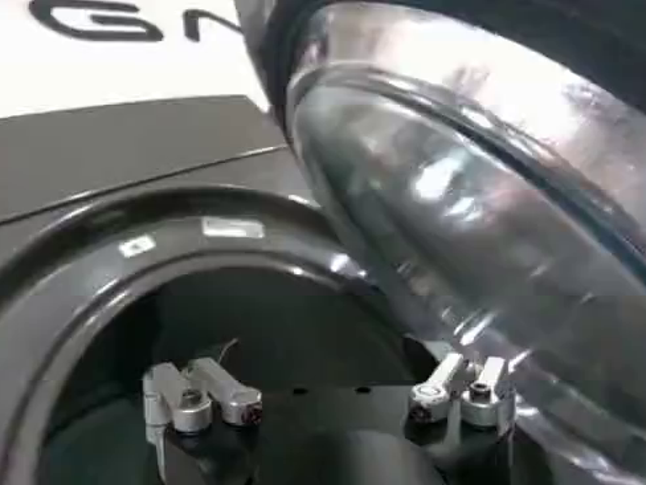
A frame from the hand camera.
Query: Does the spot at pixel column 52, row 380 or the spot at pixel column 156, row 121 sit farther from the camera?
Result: the spot at pixel column 156, row 121
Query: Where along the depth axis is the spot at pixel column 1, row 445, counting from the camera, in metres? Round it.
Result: 0.27 m
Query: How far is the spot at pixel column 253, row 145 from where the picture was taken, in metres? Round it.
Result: 0.64 m
